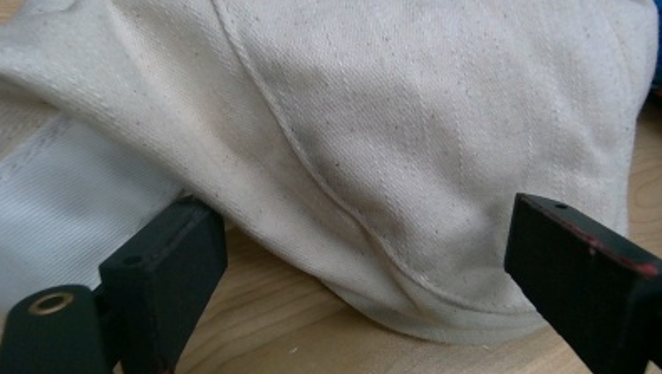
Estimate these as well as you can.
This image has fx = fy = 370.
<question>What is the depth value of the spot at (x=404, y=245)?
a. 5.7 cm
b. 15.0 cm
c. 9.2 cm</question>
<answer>c.</answer>
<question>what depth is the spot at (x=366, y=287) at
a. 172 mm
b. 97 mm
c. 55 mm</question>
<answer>b.</answer>
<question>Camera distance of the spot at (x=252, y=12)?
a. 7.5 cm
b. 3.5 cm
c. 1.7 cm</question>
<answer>a.</answer>
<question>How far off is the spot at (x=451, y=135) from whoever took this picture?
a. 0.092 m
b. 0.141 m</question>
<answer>a.</answer>
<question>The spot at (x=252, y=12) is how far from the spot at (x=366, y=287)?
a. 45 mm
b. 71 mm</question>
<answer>b.</answer>
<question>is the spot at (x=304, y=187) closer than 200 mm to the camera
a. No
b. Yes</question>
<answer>b.</answer>
